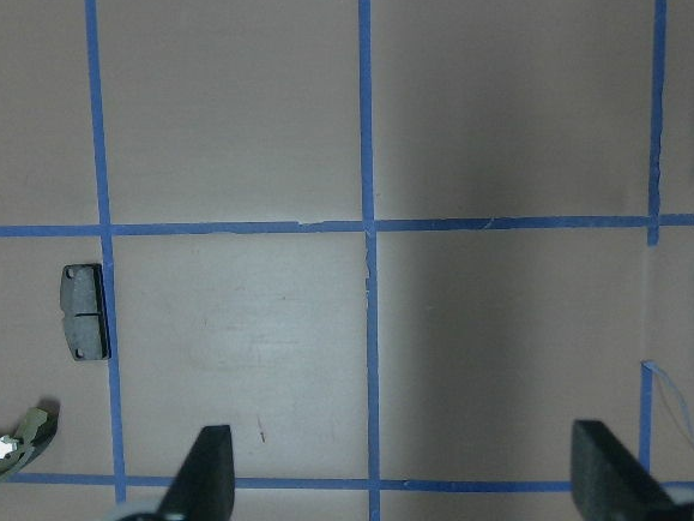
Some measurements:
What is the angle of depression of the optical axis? 81 degrees
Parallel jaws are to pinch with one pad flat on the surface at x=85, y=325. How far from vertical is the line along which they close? 3 degrees
